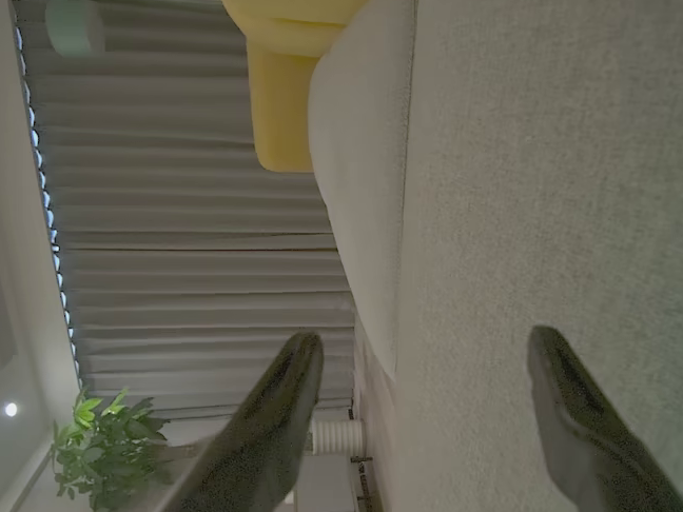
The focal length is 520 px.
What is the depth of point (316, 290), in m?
4.060
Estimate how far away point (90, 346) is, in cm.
385.9
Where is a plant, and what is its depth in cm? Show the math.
Location: (105, 452)
Edges: (71, 497), (149, 400)
Apparent size = sqrt((149 - 71)^2 + (497 - 400)^2) = 124 px
True size ≈ 74.5 cm
Depth = focal length * true size / apparent size = 520 * 74.5 / 124 = 312.4 cm
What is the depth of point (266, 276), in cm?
394.5
